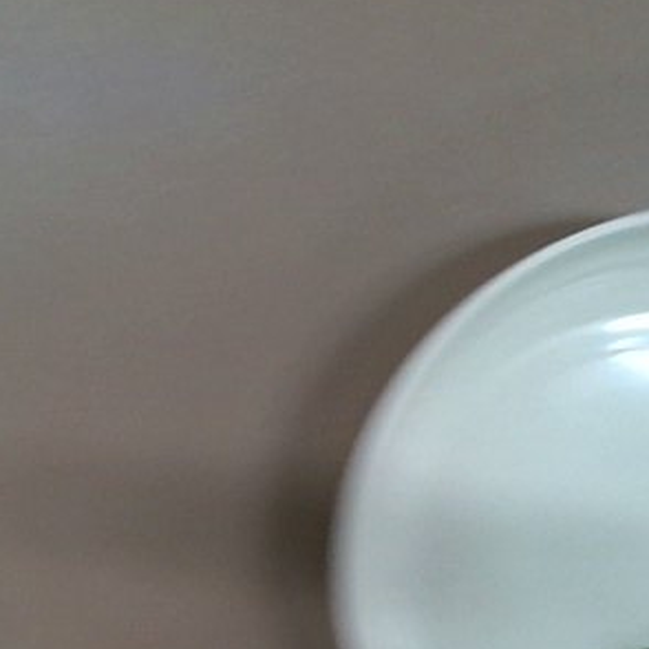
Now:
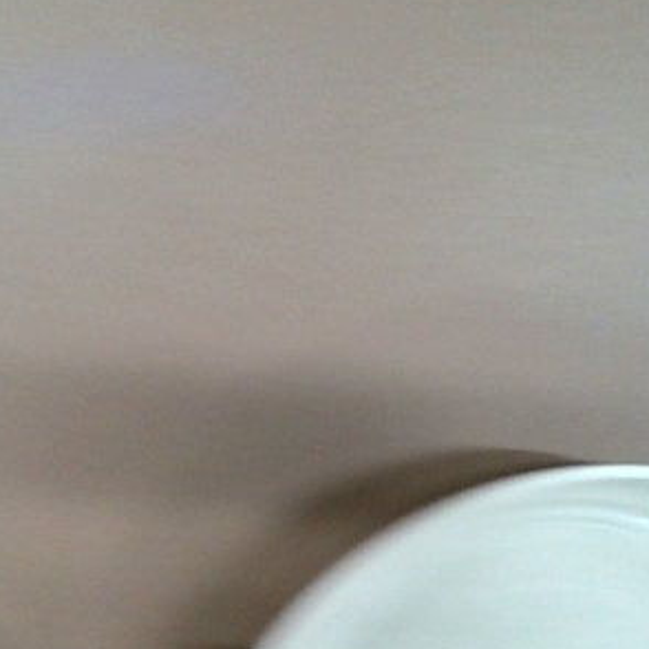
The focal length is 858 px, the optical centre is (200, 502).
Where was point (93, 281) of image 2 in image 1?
[304, 38]
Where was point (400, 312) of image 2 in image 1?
[554, 84]
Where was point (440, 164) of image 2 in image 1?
out of view
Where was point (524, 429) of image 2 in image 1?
out of view
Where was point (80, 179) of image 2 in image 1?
out of view
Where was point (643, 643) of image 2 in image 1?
out of view
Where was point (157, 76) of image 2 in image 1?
out of view
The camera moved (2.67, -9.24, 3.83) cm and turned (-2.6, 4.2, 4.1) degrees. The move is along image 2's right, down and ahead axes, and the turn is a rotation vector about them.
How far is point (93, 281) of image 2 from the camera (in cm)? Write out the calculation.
Match in image 1: (304, 38)
Lens distortion: small
Without the rotation = (304, 38) rotated by (2.6, -4.2, -4.1) degrees = (207, -15)
Shift in y = -15 - 281 = -296 px
Pixels from centre = -15 - 502 = -517 px
Depth = (focal length * move down - pixels from centre * move ahead) / shift = (858 * (-9.24) - (-517) * 3.83) / (-296) = (-7927.92 - (-1980.11)) / (-296) = -5947.81 / (-296) = 20.1 cm
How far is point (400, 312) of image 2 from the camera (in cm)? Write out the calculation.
Match in image 1: (554, 84)
Lens distortion: small
Without the rotation = (554, 84) rotated by (2.6, -4.2, -4.1) degrees = (458, 24)
Shift in y = 24 - 312 = -288 px
Pixels from centre = 24 - 502 = -478 px
Depth = (focal length * move down - pixels from centre * move ahead) / shift = (858 * (-9.24) - (-478) * 3.83) / (-288) = (-7927.92 - (-1830.74)) / (-288) = -6097.18 / (-288) = 21.2 cm
